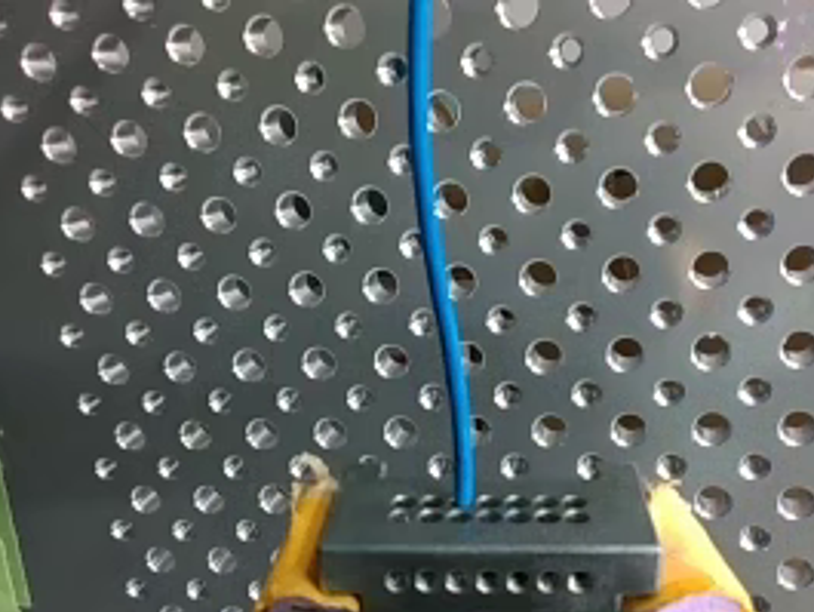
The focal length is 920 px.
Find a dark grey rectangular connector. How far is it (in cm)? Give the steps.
Position in the image: (554, 545)
Endpoints: (324, 541), (655, 541)
Size in the image = 655 - 324 = 331 px
Actual size ≈ 4.0 cm
Distance = focal length · actual size / size in the image = 920 · 4.0 / 331 = 11.1 cm
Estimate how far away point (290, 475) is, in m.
0.26
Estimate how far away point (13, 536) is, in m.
0.28
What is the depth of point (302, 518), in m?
0.12
